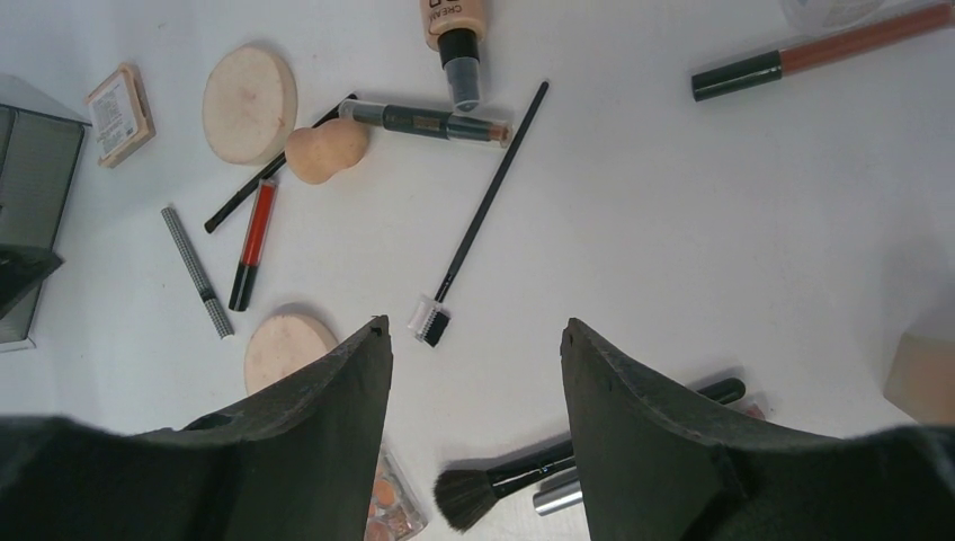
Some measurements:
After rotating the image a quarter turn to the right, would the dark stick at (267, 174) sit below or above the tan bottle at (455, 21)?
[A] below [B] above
B
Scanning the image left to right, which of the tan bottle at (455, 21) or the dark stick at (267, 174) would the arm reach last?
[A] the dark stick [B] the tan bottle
B
